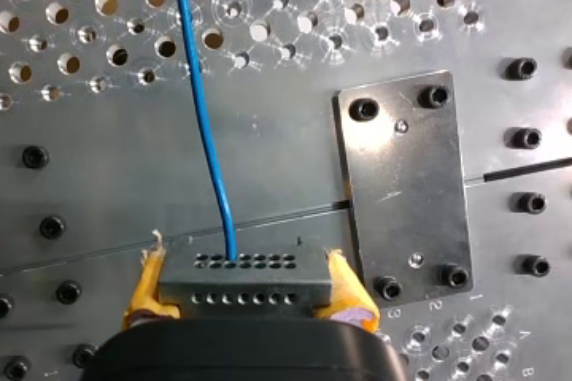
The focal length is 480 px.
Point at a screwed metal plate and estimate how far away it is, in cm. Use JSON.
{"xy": [405, 191], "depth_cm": 21.0}
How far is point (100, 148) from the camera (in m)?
0.203
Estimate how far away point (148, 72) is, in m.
0.199
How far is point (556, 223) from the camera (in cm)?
22.2
